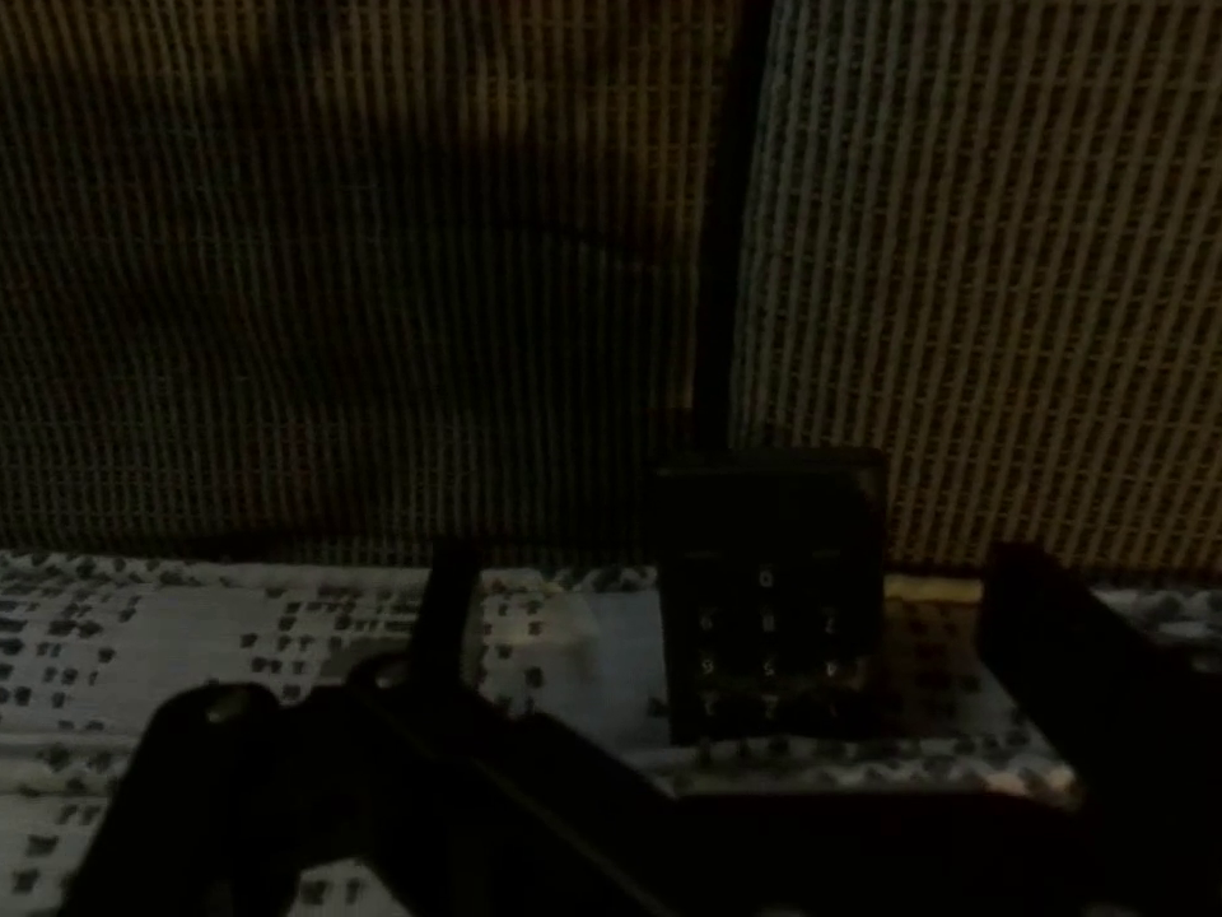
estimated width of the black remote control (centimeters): 4.6
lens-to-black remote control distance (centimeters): 19.4
